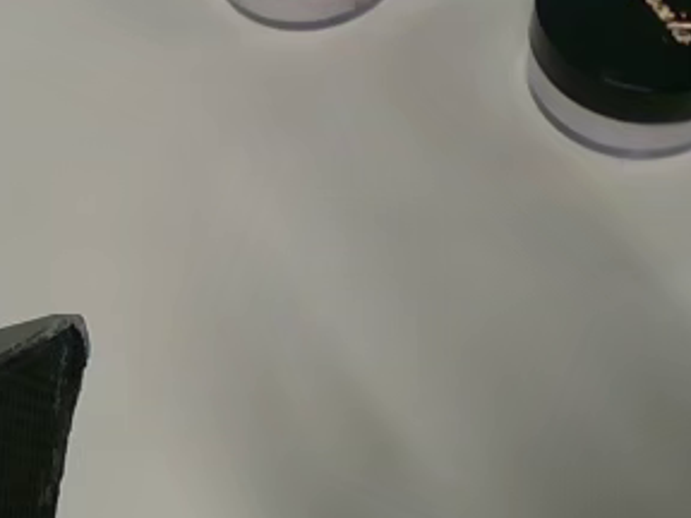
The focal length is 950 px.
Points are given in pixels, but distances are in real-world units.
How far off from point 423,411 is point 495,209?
0.050m

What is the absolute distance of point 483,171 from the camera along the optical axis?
0.725ft

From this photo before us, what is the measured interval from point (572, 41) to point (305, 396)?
9.5 centimetres

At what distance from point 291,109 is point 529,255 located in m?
0.071

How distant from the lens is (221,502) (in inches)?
7.49

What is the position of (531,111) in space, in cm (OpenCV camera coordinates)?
(4.4, -3.5, 22.7)

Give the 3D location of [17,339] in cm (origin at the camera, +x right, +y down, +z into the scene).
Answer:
(-3.1, 0.8, 8.9)

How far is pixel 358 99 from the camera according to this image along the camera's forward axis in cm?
23.6

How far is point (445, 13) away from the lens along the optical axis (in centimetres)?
24.6

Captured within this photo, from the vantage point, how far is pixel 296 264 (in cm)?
21.5

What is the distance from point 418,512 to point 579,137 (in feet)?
0.305

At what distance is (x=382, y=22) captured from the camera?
248 mm

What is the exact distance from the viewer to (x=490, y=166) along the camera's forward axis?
0.222m

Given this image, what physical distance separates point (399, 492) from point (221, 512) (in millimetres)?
36

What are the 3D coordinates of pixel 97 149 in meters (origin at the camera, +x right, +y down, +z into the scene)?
(-0.063, -0.028, 0.238)

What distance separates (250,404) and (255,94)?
83 millimetres

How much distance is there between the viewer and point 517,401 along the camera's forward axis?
0.631ft

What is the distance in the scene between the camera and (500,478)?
0.607ft
